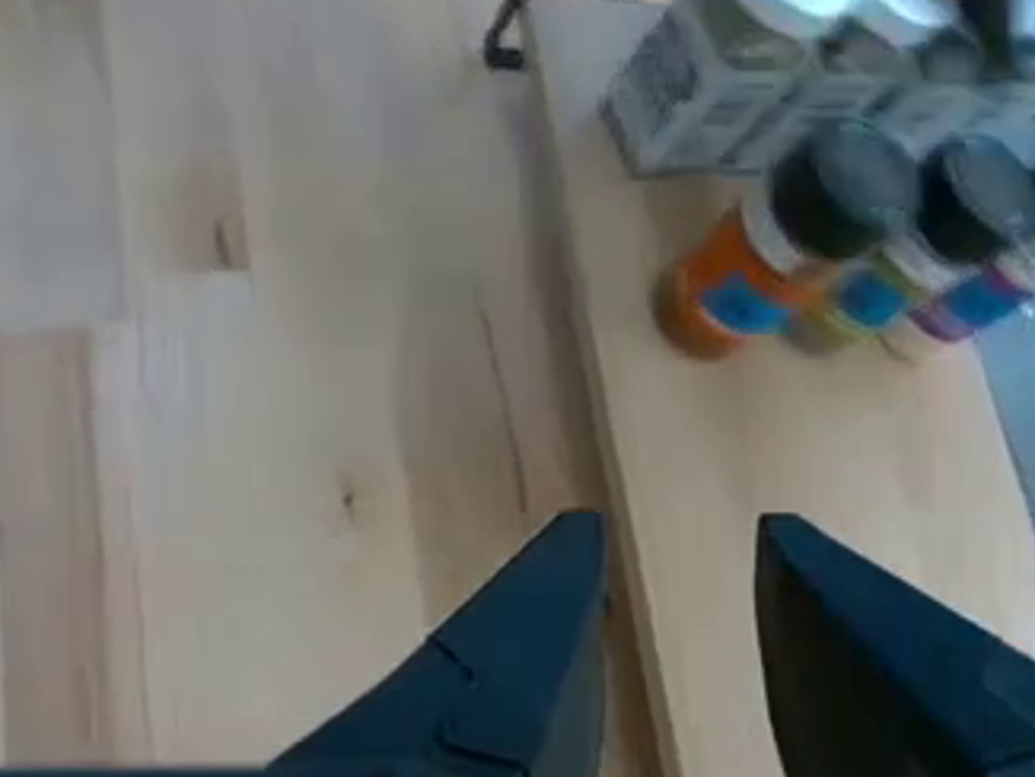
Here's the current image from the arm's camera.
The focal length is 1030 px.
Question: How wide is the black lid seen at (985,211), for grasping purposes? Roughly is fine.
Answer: 45 millimetres

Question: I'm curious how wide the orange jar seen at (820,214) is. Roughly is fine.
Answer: I'd say 41 millimetres.

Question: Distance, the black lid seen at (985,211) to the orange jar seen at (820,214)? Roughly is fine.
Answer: About 65 millimetres apart.

